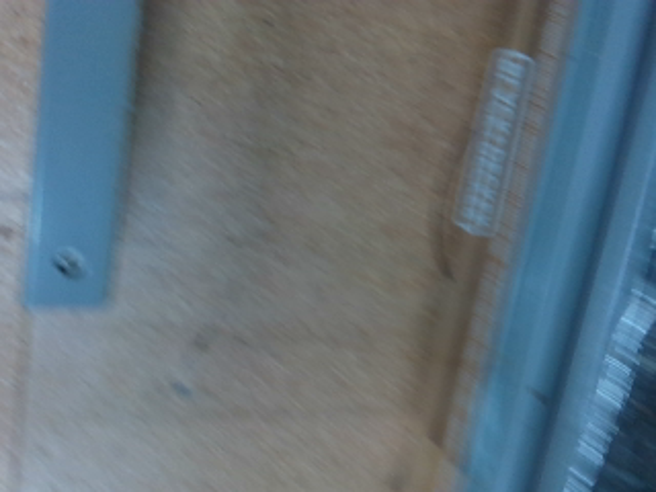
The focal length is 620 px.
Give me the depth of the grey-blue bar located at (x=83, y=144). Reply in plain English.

166mm, roughly.

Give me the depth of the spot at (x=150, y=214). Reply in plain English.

239mm, roughly.

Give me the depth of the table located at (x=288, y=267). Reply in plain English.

262mm, roughly.

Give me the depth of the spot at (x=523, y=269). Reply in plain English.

221mm, roughly.

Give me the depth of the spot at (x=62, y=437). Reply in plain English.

250mm, roughly.

